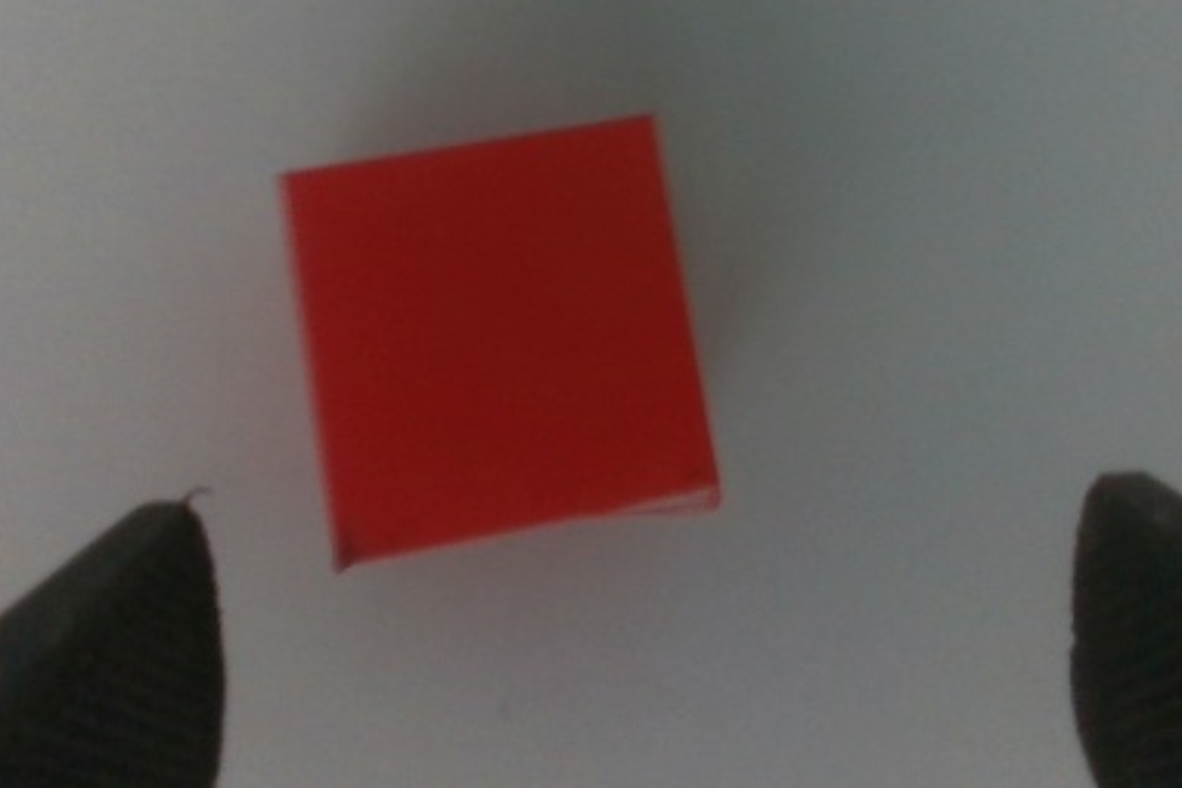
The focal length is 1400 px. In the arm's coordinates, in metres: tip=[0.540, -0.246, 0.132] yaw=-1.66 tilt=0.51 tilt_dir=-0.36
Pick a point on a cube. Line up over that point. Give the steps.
Cube: at (501, 342)
Spot straight below the gripper: (580, 514)
Offset right in the picture ≈ -0.009 m
Offset up in the picture ≈ 0.022 m
Picture right, in the arm's axes = (cos(yaw), sin(yaw)) = (cos(-1.66), sin(-1.66)) = (-0.089, -0.996)
Picture up, in the arm's axes = (-sin(yaw), cos(yaw)) = (0.996, -0.089)
Move = offset right × picture right + offset up × picture up = -0.009 × (-0.089, -0.996) + 0.022 × (0.996, -0.089) = (0.023, 0.007) m
Goal = tip + move = (0.540, -0.246) + (0.023, 0.007) = (0.563, -0.239) m
Distance to move = √(0.023² + 0.007²) = 0.024 m
Lined up before moving (within 0.02 m)? 0.024 ≥ 0.02, so no
